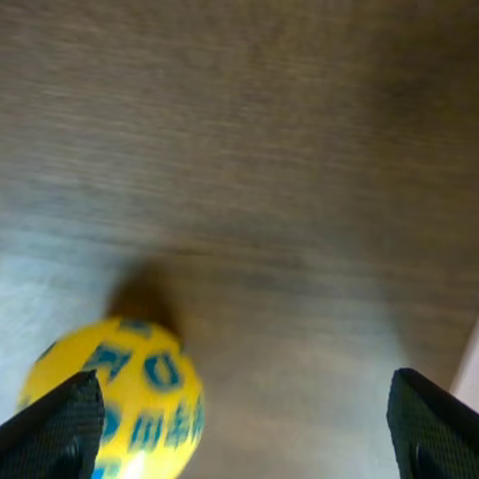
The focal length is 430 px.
| forward gripper travel left to the yellow ball located at <151, 385> | 0.03 m |
| the yellow ball located at <151, 385> horizontal side vs hand | left |
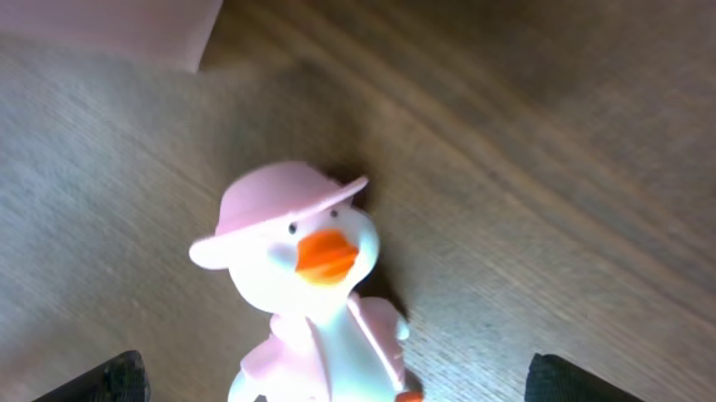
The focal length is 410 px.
| forward gripper travel left to the bird located at <293, 243> | 0.04 m |
| the bird located at <293, 243> horizontal side vs hand | left |
